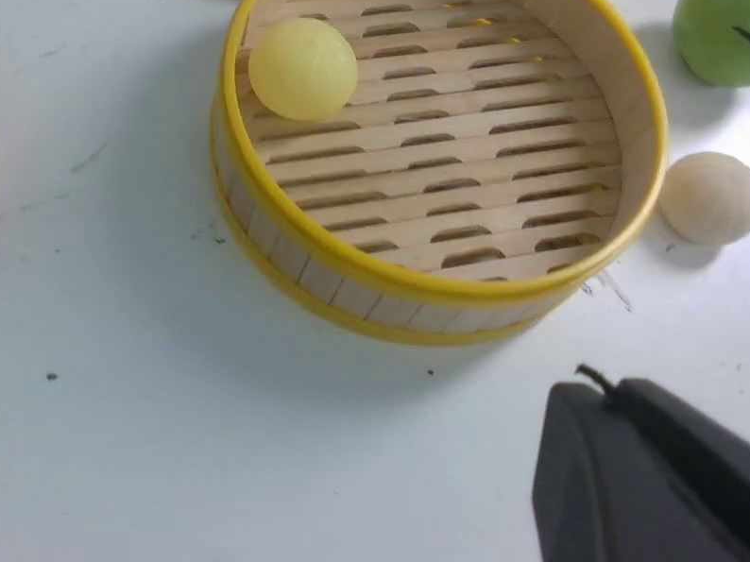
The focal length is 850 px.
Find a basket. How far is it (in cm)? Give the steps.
Position in the image: (431, 211)
Endpoints: (220, 84), (661, 184)
Apparent span = sqrt((661 - 220)**2 + (184 - 84)**2) = 452 px
True span ~ 21.1 cm
Distance from the camera = focal length * true span / apparent span = 850 * 21.1 / 452 = 39.7 cm
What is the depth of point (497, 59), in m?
0.47
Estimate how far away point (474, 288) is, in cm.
36.7
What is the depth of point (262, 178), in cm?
37.8
